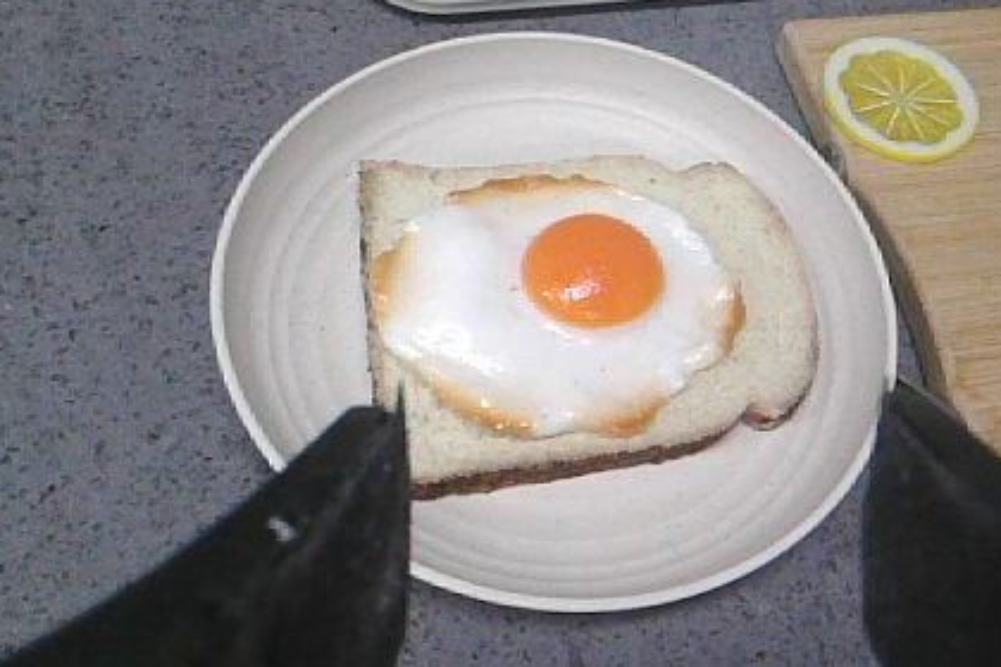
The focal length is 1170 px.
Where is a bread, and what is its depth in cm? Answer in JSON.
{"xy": [761, 379], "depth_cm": 34.1}
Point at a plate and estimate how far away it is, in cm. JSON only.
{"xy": [649, 534], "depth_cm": 31.9}
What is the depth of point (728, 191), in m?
0.38
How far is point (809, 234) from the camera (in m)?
0.38
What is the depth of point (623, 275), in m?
0.34
